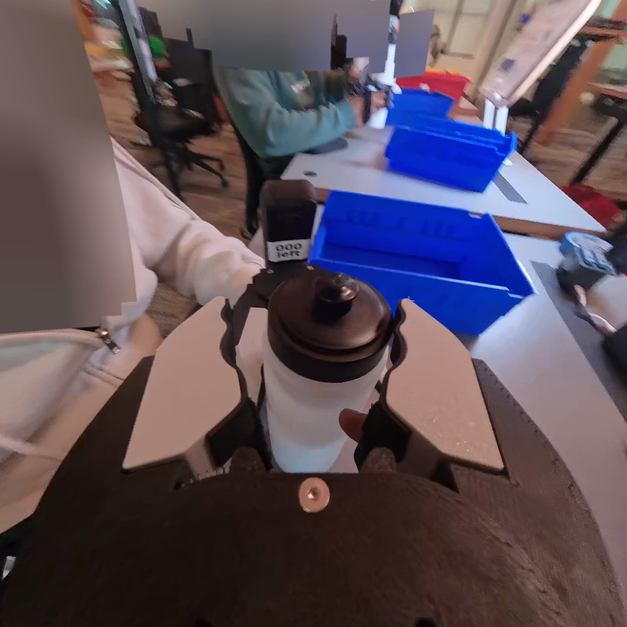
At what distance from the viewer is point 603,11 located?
149.51 inches

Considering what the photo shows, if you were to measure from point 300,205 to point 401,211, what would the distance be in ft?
1.099

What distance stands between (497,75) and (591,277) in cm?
78.7

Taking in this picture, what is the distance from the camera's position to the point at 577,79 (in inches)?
136.91

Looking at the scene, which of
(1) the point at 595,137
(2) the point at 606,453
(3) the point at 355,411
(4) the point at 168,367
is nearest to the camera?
(4) the point at 168,367

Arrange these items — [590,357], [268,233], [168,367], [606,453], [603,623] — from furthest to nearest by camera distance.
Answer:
1. [590,357]
2. [606,453]
3. [268,233]
4. [168,367]
5. [603,623]

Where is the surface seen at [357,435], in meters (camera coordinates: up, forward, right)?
(-0.070, 0.151, 0.025)

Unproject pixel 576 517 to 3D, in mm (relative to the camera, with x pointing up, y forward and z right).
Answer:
(-39, 51, 51)

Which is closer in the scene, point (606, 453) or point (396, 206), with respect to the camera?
point (606, 453)

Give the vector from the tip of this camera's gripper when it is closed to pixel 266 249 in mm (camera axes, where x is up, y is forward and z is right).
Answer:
(51, 99, -42)

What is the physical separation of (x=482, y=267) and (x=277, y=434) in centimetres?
43.2

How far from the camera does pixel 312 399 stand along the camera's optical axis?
5.28 inches

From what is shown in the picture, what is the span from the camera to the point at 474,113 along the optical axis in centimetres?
138.7

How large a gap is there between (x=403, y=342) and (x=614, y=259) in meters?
0.639

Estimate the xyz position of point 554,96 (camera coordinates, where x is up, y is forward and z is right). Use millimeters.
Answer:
(2425, 2940, 2699)

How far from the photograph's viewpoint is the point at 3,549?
0.791ft

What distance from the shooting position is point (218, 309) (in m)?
0.112

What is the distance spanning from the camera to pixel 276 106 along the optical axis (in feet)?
2.415

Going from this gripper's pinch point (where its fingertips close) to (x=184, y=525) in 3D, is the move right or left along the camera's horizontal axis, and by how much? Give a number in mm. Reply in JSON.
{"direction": "left", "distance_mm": 21}

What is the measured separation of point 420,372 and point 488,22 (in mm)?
7460

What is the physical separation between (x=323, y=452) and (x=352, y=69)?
0.998 metres

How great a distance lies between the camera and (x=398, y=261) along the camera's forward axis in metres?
0.513

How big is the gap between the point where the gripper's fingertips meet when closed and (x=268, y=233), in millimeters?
105

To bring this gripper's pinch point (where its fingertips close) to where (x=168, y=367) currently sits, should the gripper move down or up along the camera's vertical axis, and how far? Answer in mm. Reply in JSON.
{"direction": "down", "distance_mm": 25}

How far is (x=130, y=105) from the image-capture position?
3.887 meters

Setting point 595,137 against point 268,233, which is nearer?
point 268,233

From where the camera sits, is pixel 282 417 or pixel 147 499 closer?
pixel 147 499
